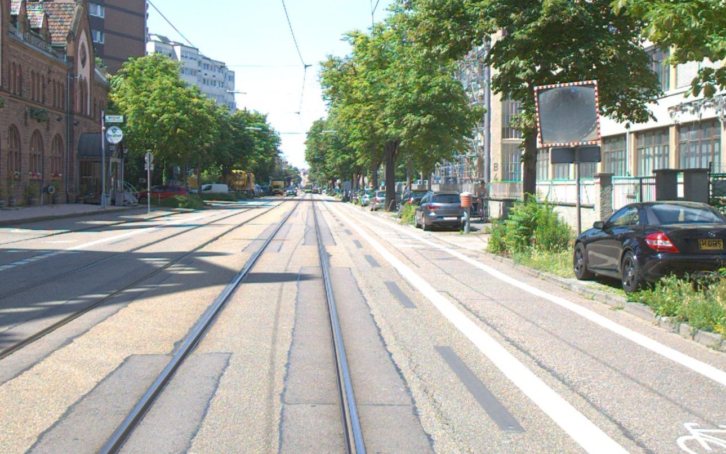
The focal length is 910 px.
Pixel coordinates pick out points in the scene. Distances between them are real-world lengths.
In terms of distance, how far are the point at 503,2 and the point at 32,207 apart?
28.4 m

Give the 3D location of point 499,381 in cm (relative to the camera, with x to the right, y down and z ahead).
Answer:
(109, 118, 738)

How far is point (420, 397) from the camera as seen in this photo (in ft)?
22.2

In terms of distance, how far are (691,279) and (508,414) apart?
245 inches

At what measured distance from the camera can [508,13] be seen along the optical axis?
22.9 meters

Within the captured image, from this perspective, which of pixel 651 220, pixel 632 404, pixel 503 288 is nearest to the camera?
pixel 632 404

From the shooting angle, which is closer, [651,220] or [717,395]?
[717,395]

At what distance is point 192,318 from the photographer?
10381 millimetres

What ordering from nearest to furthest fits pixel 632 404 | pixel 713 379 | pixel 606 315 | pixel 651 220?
pixel 632 404 < pixel 713 379 < pixel 606 315 < pixel 651 220

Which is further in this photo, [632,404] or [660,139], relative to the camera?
[660,139]

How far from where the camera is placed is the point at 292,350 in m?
8.64

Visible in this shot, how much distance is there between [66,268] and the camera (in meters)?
16.6

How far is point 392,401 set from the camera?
6.54 meters

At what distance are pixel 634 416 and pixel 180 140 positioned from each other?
6717 centimetres

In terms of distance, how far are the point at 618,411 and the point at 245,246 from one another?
16.4 meters

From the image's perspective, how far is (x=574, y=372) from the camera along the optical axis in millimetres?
7846

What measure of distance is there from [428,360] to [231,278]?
7.45 meters

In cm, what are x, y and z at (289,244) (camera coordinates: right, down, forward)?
(-192, 42, 2385)

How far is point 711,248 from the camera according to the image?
1258 cm

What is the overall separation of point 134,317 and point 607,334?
209 inches

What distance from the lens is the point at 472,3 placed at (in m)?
20.7

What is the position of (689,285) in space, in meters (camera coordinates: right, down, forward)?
(3.87, 0.66, 10.95)

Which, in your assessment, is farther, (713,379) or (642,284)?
(642,284)
